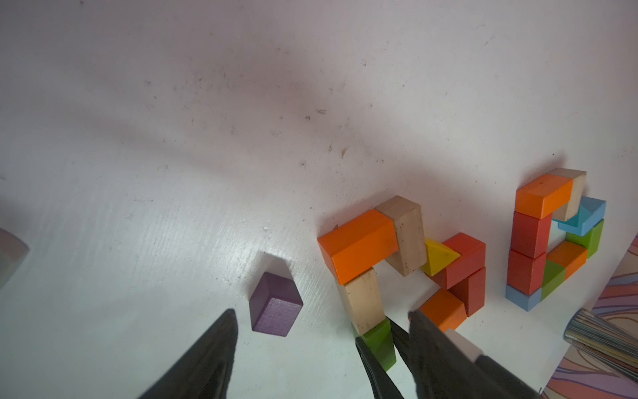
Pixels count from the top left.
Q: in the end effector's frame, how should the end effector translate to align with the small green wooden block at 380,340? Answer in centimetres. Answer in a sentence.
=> For the TCP to aim directly at the small green wooden block at 380,340, the required in-plane correction is 5.8 centimeters to the right and 12.4 centimeters down.
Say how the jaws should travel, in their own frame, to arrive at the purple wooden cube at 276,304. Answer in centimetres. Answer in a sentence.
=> In the end effector's own frame, reaching the purple wooden cube at 276,304 takes a move of 3.1 centimeters to the left, 5.0 centimeters down and 4.9 centimeters forward.
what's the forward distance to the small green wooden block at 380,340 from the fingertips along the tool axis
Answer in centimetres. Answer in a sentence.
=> Projected onto the approach axis, the distance from the fingertips to the small green wooden block at 380,340 comes to 6.9 centimeters.
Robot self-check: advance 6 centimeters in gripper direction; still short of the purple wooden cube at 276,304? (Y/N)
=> N
